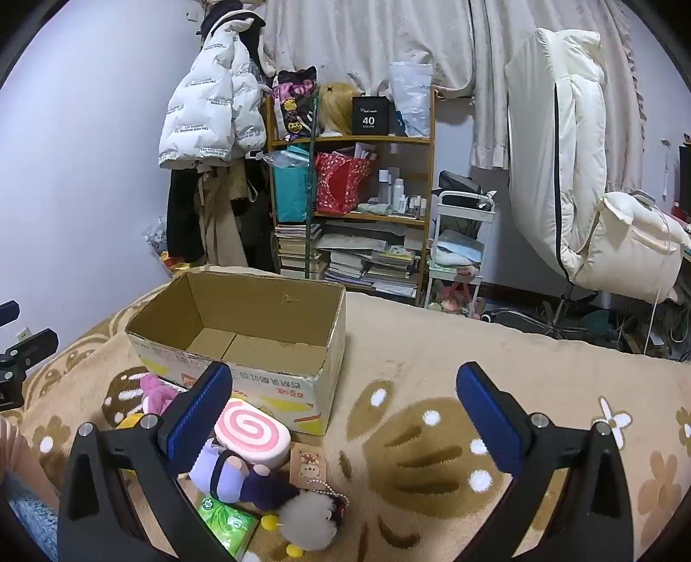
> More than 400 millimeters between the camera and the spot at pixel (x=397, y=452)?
no
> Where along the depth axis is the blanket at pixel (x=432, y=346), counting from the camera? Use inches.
Its depth is about 15.3 inches.
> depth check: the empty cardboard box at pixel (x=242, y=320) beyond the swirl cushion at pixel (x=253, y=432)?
yes
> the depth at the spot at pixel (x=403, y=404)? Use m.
The spot at pixel (x=403, y=404) sits about 0.296 meters away.
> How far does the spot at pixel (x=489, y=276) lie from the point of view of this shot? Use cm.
123.4 centimeters from the camera.
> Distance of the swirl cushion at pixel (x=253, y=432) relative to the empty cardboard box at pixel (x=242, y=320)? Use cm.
It comes to 19.6 centimeters.
